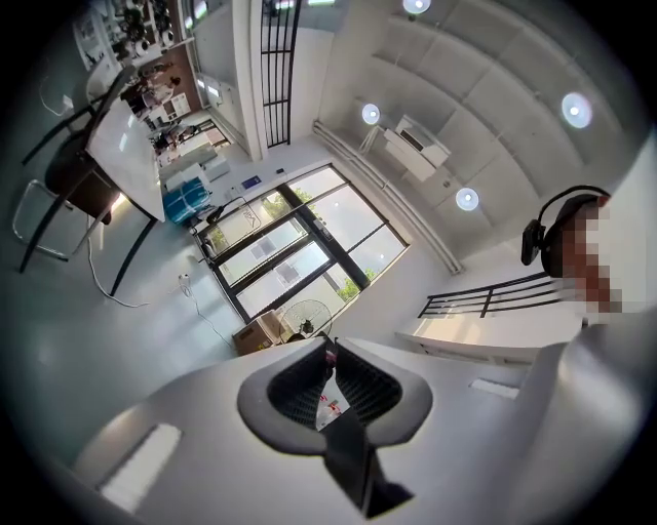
The actual distance between the point at (271, 207) and the point at (424, 258) is close to 4.24 meters.
The point at (338, 123) lies at roughly 4.28 meters from the camera.
Looking through the camera, the point at (309, 123) is about 3.90 meters away.
Of the point at (424, 258) and the point at (193, 230), the one nearer the lens is the point at (193, 230).
Of the point at (271, 207) and the point at (195, 321), the one in front from the camera's view is the point at (195, 321).
Seen from the camera, the point at (310, 232) lies at a depth of 3.67 meters.
